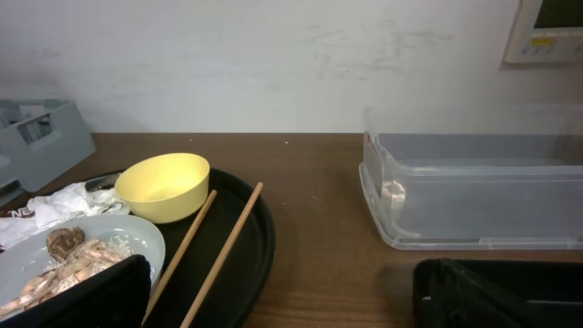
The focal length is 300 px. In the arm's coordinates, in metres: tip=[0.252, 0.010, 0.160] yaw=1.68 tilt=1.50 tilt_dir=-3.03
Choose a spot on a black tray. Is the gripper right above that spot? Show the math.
Black tray: at (231, 297)
Spot straight below the gripper: below the picture
Offset right in the picture: about -0.061 m
Offset up in the picture: about 0.118 m
Picture right, in the arm's axes = (cos(yaw), sin(yaw)) = (cos(1.68), sin(1.68)) = (-0.109, 0.994)
Picture up, in the arm's axes = (-sin(yaw), cos(yaw)) = (-0.994, -0.109)
Move = offset right * picture right + offset up * picture up = -0.061 * (-0.109, 0.994) + 0.118 * (-0.994, -0.109) = (-0.111, -0.073) m
Target = tip + move = (0.252, 0.010) + (-0.111, -0.073) = (0.141, -0.063) m
Length of the move = sqrt((-0.111)^2 + (-0.073)^2) = 0.133 m
Lined up (within 0.02 m)? 0.133 >= 0.02, so no
